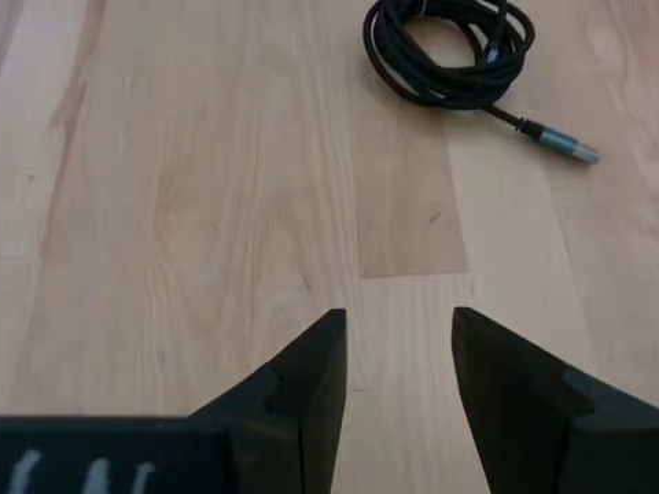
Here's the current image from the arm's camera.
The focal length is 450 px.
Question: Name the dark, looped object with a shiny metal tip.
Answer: a coiled black cable

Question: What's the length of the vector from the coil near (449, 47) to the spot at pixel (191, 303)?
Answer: roughly 7.5 inches

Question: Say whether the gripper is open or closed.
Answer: The gripper is open.

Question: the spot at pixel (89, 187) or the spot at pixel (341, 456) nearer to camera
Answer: the spot at pixel (341, 456)

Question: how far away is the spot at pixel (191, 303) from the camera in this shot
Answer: roughly 7.4 inches

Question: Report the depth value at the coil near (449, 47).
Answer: roughly 9.6 inches

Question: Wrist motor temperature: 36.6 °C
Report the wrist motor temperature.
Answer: The wrist motor temperature is 36.6 °C.

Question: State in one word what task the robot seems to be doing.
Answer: Grasping

